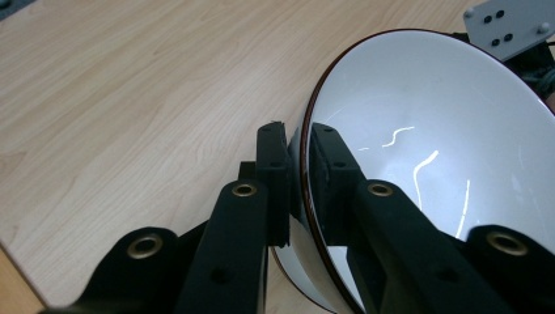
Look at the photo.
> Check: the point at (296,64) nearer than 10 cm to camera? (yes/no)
No
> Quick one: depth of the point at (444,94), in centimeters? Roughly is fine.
17 cm
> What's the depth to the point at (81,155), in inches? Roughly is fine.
12 in
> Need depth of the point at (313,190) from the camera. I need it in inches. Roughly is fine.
4 in
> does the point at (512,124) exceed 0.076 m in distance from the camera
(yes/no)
Yes
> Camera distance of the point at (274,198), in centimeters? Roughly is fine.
9 cm
